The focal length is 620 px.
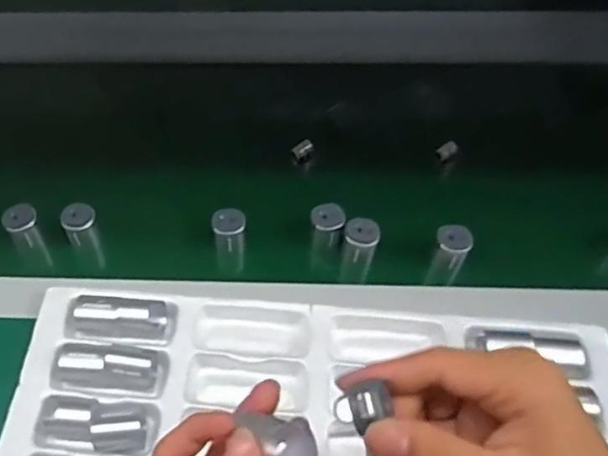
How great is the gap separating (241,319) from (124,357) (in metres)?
0.102

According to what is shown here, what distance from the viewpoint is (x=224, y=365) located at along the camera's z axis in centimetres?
48.5

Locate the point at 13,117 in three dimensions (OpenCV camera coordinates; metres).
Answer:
(-0.354, -0.135, 0.715)

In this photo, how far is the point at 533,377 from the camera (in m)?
0.281

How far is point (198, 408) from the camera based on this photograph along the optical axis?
1.494 feet

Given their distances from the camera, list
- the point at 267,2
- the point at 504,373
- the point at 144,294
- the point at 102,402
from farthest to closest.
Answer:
the point at 267,2, the point at 144,294, the point at 102,402, the point at 504,373

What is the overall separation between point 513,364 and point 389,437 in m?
0.065

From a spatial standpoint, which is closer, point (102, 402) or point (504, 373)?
point (504, 373)

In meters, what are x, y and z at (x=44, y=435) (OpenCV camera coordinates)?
(-0.194, 0.154, 0.436)

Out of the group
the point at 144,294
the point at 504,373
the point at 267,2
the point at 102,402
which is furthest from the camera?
the point at 267,2

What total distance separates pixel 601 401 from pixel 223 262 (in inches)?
12.72

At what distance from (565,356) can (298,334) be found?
0.201 metres

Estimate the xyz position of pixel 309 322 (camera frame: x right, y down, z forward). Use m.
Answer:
(0.002, 0.077, 0.501)

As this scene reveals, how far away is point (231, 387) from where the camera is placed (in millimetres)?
477

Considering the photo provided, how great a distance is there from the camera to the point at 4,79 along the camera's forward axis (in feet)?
2.361

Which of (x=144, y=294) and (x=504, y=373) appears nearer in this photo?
(x=504, y=373)

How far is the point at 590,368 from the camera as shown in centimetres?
49.5

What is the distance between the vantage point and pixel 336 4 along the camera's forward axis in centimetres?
226.8

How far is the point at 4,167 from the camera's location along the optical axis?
2.327 ft

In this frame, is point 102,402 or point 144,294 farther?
point 144,294

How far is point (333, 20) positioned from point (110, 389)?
23.67 inches

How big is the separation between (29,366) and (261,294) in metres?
0.197

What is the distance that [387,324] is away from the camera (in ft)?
1.678
